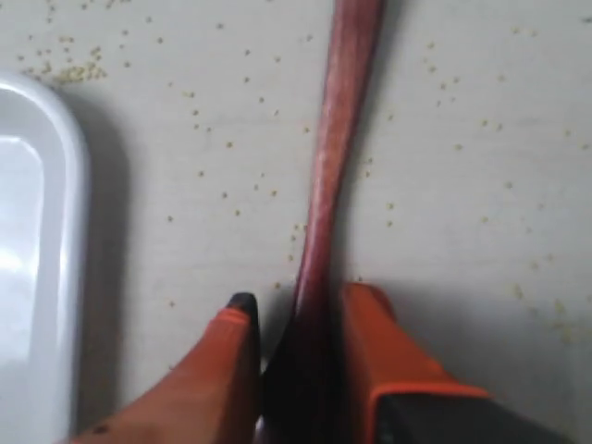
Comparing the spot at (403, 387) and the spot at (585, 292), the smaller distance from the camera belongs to the spot at (403, 387).
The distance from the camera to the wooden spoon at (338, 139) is 4.8 inches.
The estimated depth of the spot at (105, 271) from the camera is 5.3 inches.
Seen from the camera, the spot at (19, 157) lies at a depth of 5.4 inches.
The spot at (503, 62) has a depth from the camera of 4.9 inches.
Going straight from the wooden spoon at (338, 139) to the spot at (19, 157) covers 3.7 inches.
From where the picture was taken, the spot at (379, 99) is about 5.0 inches away.
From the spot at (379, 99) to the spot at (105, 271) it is 3.7 inches.
